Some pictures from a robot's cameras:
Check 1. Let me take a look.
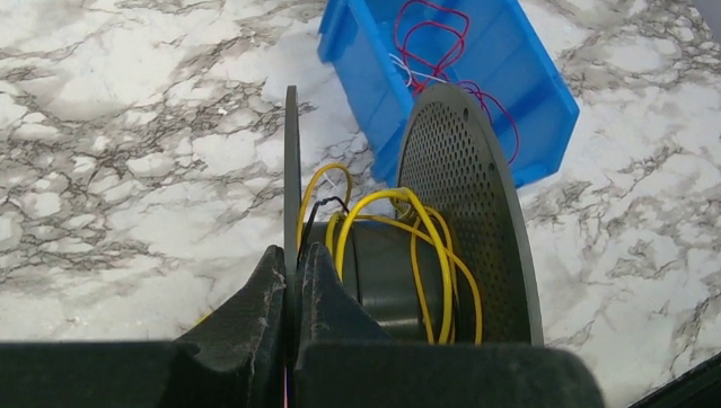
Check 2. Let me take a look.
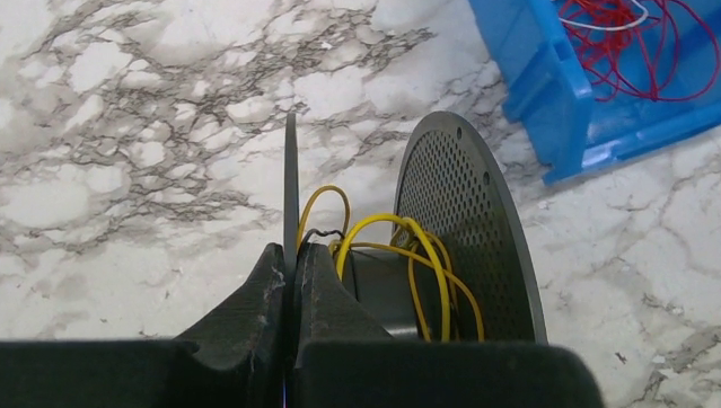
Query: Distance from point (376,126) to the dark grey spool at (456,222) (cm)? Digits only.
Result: 23.2
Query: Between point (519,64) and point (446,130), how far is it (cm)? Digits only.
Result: 19.7
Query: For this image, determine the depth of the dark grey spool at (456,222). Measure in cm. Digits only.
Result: 17.7
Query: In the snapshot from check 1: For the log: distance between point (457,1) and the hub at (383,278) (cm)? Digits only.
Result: 40.0
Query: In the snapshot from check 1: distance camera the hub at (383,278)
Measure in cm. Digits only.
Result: 18.3
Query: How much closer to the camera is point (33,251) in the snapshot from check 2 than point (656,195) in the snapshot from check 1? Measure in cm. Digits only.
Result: 18.2
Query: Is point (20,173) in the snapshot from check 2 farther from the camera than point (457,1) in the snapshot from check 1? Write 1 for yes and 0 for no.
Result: 0
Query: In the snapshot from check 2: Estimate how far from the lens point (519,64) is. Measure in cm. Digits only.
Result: 35.1
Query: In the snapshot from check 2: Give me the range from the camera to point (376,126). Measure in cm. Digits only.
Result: 39.7
